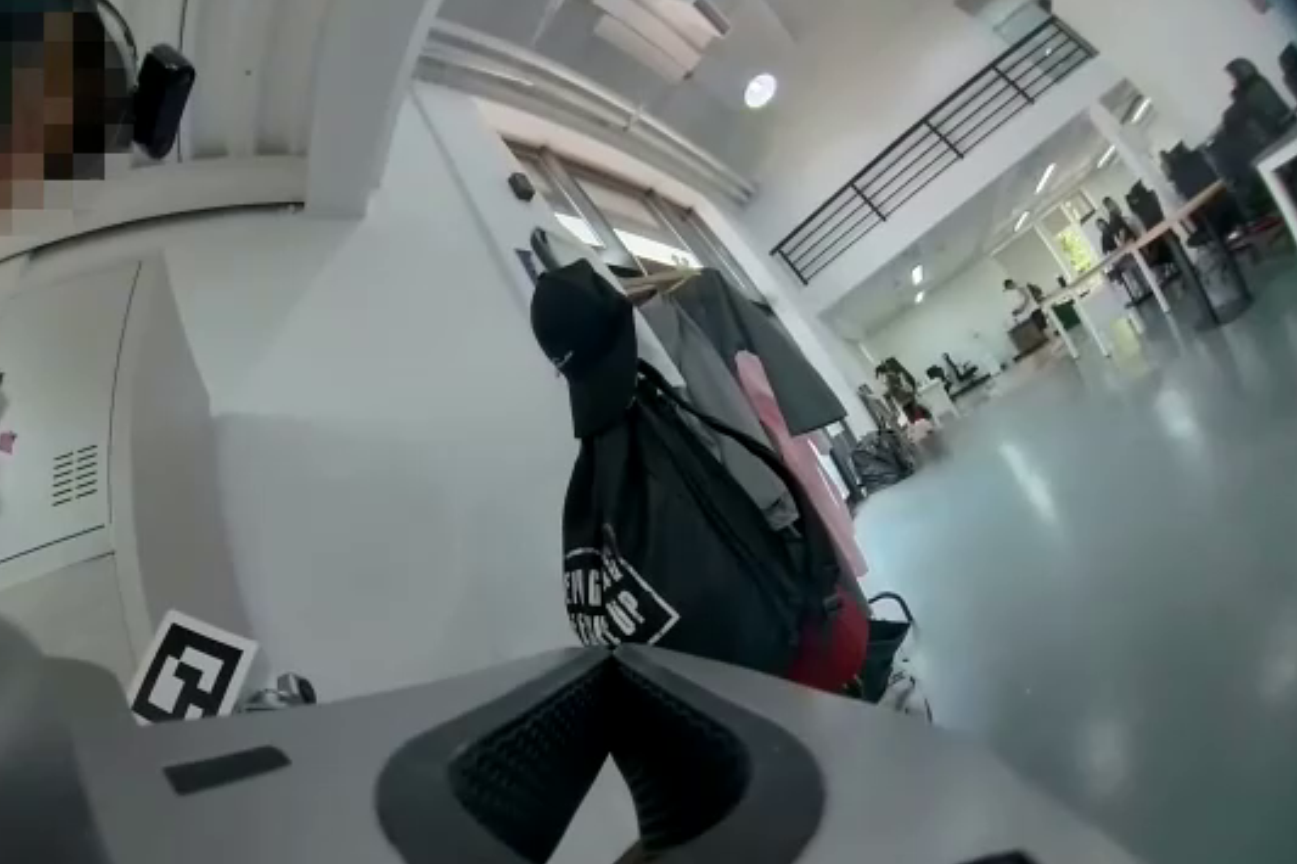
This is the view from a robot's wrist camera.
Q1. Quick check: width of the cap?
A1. 11.2 centimetres

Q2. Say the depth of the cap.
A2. 43.3 centimetres

